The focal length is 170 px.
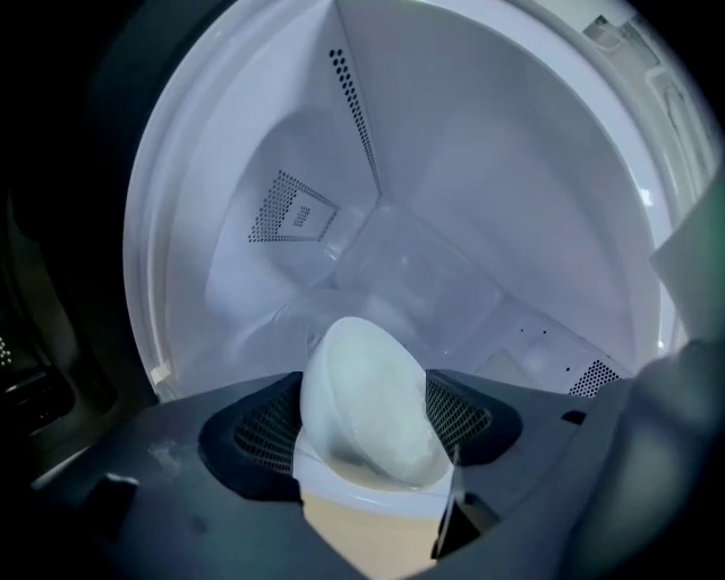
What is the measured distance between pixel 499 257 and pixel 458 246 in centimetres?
6.5

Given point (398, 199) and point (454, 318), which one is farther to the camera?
point (454, 318)

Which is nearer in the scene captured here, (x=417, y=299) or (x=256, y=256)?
(x=256, y=256)

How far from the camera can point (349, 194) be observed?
17.8 centimetres

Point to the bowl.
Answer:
(378, 380)

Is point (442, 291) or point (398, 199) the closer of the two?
point (398, 199)

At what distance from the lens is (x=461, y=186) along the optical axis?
124mm

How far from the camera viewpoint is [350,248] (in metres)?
0.266

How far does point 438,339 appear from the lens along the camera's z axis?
0.939 feet

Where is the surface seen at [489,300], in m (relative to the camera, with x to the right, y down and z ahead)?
(0.213, 0.021, 0.252)

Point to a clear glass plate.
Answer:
(409, 266)

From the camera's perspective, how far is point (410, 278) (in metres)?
0.272

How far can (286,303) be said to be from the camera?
0.164 m

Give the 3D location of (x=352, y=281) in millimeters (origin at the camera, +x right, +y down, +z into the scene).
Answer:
(-19, -12, 282)

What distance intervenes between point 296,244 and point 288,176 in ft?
0.254

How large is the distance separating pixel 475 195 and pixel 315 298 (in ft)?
0.655

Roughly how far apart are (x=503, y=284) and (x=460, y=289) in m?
0.068

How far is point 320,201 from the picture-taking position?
0.494 feet

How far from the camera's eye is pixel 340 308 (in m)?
0.224
